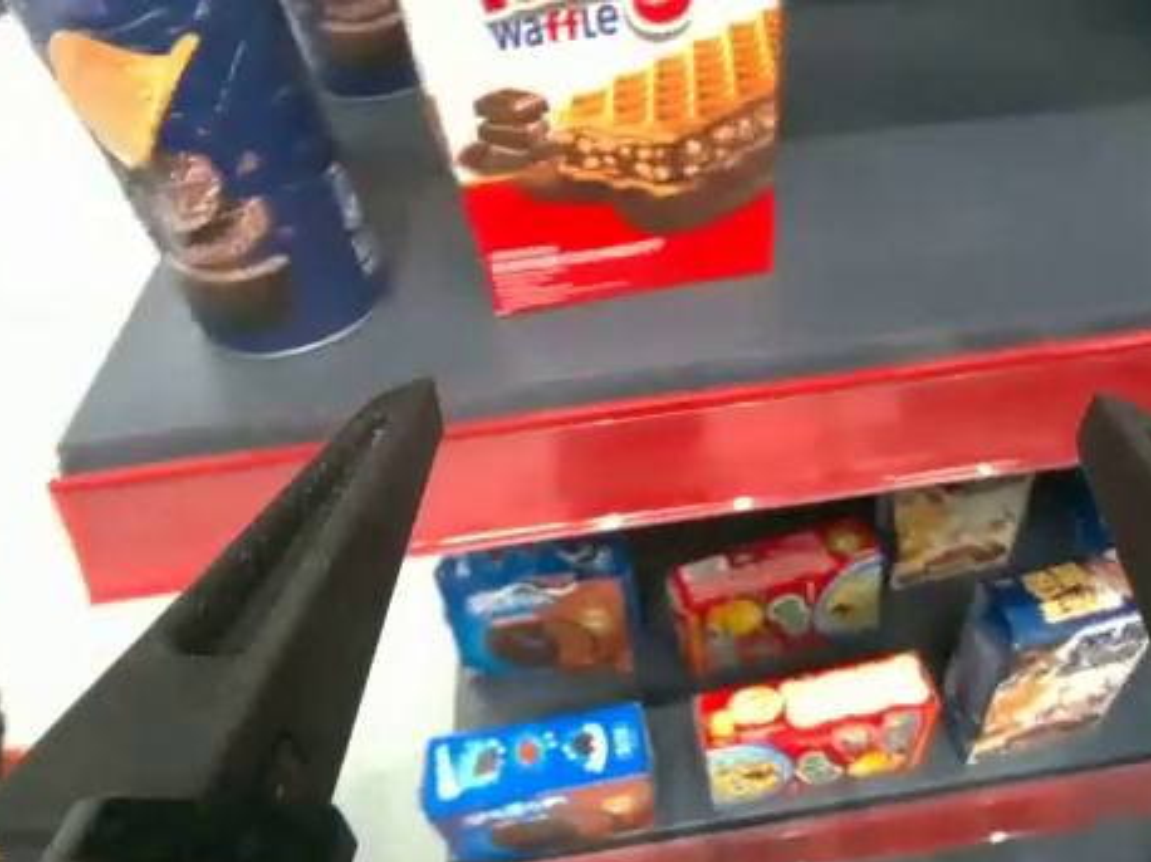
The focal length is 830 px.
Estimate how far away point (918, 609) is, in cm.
58.3
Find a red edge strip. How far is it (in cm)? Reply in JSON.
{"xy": [634, 463], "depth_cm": 24.1}
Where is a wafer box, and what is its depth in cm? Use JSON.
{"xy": [606, 96], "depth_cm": 21.7}
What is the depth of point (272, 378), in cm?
24.3
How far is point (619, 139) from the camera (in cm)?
22.6
